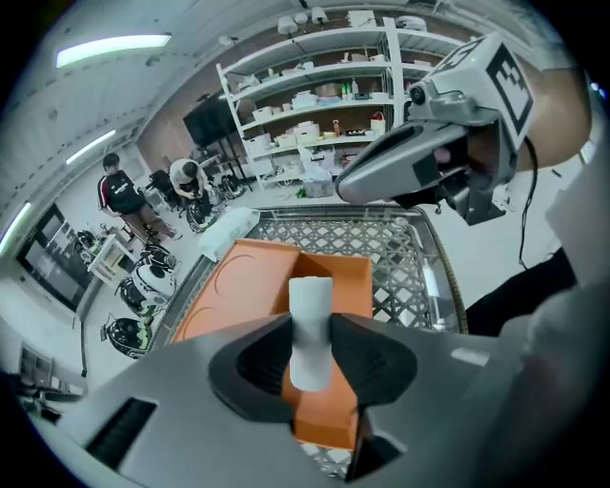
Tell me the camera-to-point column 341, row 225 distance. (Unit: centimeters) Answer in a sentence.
I'd say 37.6 cm.

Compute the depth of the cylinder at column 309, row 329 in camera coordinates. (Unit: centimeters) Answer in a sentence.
It's roughly 7.9 cm from the lens.

